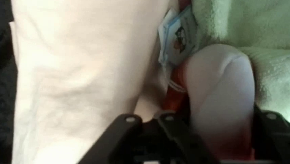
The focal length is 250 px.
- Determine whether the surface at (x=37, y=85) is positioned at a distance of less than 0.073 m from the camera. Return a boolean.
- False
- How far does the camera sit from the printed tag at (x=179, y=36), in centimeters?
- Looks like 17.6 cm.
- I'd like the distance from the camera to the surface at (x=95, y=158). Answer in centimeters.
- The depth is 9.9 cm.
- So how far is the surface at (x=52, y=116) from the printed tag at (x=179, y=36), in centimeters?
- Around 10.1 cm, point to point.
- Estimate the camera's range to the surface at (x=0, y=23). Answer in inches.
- Maybe 8.9 in.
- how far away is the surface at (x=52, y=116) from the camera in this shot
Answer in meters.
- It's about 0.172 m away.
